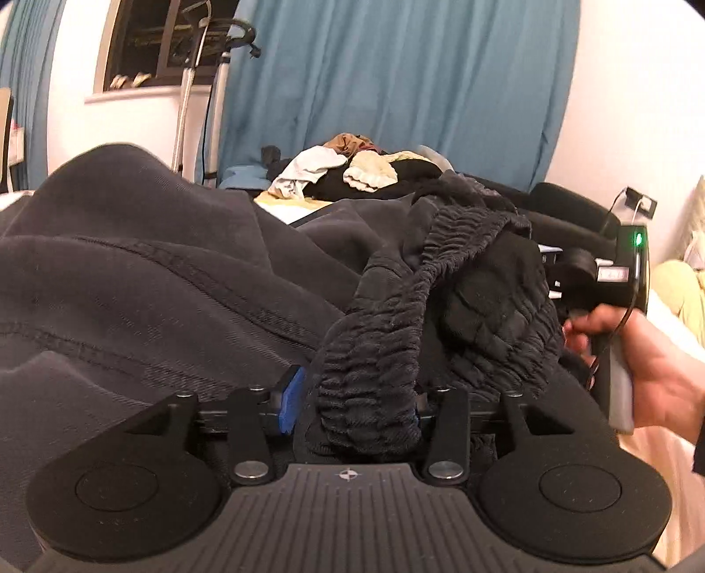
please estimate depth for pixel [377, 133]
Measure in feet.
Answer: 4.4 ft
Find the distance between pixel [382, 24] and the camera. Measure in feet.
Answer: 3.4 ft
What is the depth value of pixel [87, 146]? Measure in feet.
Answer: 3.5 ft
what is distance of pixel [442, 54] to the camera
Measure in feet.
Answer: 3.8 ft
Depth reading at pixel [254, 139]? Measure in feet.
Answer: 4.0 ft
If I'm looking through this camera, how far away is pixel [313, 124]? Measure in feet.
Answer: 4.1 ft
